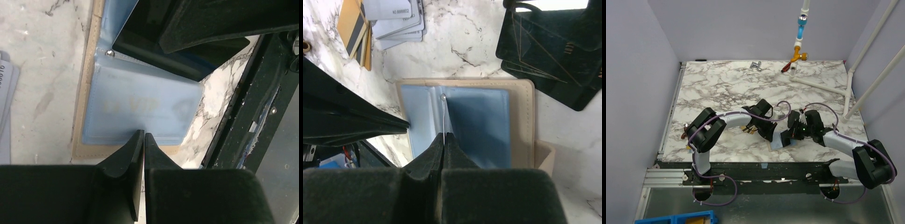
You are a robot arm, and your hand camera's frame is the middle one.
How far from the camera would you say the card holder at 522,121 is? Reply in plain English.
The depth is 11.9 cm.
On which side, left or right, of the fingers is the card holder at 522,121? Reply in plain English.
Pretty sure it's right.
